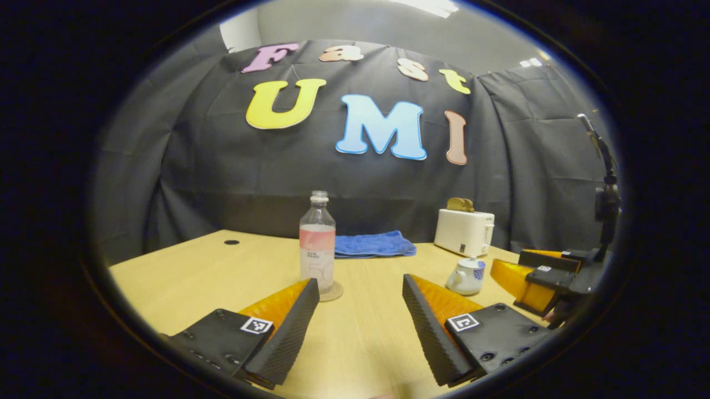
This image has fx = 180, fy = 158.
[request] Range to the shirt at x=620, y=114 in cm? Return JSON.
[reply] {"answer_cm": null}
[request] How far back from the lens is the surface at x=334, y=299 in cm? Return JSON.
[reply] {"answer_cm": 27.7}
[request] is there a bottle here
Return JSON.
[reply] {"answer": true}
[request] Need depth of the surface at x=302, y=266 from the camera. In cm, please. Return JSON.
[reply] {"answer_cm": 28.0}
